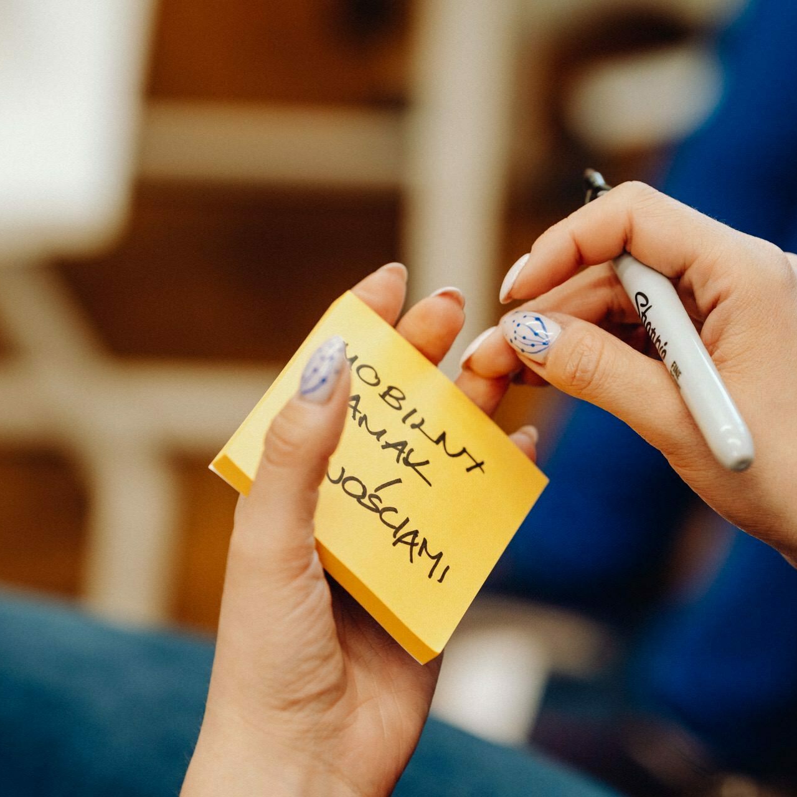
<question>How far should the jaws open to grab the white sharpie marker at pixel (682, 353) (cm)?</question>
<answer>1.0 centimeters.</answer>
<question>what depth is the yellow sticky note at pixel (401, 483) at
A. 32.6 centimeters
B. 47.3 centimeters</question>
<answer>A. 32.6 centimeters</answer>
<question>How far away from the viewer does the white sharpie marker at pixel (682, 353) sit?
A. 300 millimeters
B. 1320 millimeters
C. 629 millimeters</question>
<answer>A. 300 millimeters</answer>
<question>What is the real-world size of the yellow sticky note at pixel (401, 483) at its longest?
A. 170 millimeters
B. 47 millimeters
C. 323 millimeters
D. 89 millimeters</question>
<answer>D. 89 millimeters</answer>
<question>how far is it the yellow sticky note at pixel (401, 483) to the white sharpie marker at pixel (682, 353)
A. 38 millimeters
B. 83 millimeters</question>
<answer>B. 83 millimeters</answer>
